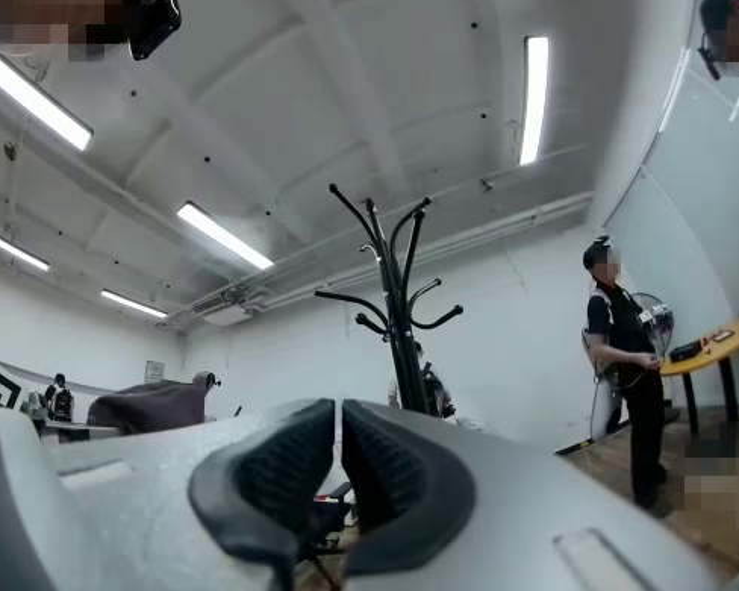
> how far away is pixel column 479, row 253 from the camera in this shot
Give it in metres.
3.14
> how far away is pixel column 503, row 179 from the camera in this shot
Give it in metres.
2.76
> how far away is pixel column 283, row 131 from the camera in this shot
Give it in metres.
2.05
